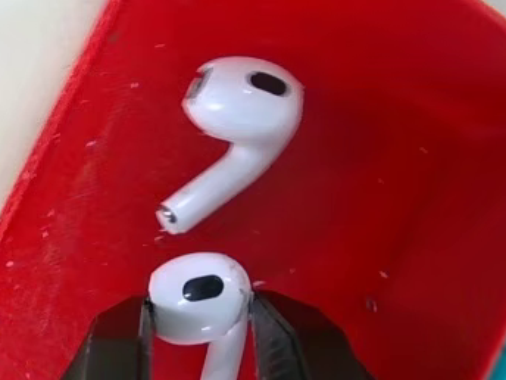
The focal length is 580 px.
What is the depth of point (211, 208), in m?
0.108
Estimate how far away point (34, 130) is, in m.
0.110
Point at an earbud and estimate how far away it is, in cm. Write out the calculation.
Pixel: (244, 102)
Endpoints: (218, 206), (253, 59)
Apparent size = √((253 − 218)² + (206 − 59)²) = 151 px
Actual size ≈ 2.7 cm
Distance from the camera = focal length × actual size / apparent size = 580 × 2.7 / 151 = 10.4 cm
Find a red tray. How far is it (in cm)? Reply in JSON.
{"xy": [415, 205], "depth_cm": 11.3}
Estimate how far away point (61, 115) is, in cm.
11.0
